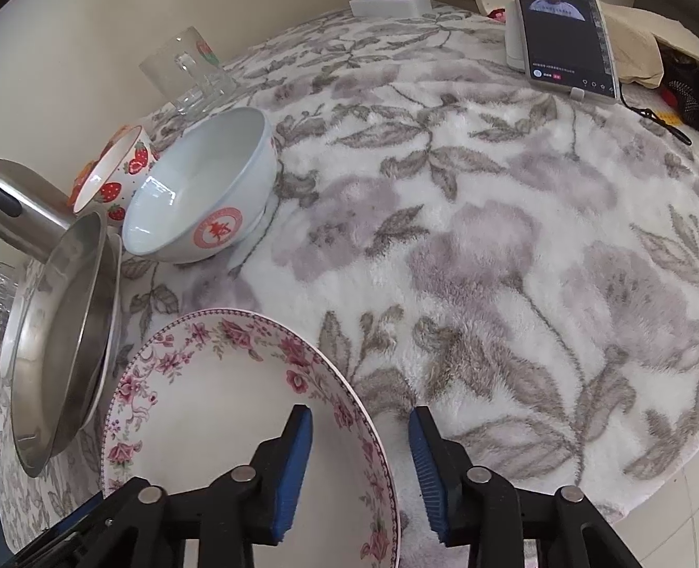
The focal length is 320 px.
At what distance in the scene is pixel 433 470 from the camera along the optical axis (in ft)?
0.239

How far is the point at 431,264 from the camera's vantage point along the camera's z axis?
146mm

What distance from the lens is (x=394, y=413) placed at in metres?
0.123

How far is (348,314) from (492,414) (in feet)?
0.257

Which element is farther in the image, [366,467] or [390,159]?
[390,159]

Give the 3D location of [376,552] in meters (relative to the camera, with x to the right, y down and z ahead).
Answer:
(0.009, 0.095, 0.085)

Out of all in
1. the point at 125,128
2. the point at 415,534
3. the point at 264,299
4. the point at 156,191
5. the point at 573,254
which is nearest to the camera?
the point at 415,534

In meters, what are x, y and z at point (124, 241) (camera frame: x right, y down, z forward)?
(-0.137, -0.031, 0.161)

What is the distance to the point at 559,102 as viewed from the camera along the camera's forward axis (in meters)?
0.167

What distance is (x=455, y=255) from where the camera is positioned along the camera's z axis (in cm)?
14.5

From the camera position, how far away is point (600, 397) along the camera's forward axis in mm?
97

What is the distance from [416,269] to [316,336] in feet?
0.187

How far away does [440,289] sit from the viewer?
140mm

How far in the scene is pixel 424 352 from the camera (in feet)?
0.425

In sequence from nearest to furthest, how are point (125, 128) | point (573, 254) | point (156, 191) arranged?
point (573, 254) → point (156, 191) → point (125, 128)

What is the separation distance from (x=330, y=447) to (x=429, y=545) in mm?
60

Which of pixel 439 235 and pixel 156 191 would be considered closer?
pixel 439 235

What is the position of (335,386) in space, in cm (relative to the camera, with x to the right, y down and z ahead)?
(-0.5, 3.7, 11.1)

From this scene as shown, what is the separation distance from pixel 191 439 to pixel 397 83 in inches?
11.35

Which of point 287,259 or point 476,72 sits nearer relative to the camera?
point 287,259

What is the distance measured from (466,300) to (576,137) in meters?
0.143

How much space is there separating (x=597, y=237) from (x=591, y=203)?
2.2 cm

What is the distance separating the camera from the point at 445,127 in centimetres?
18.5
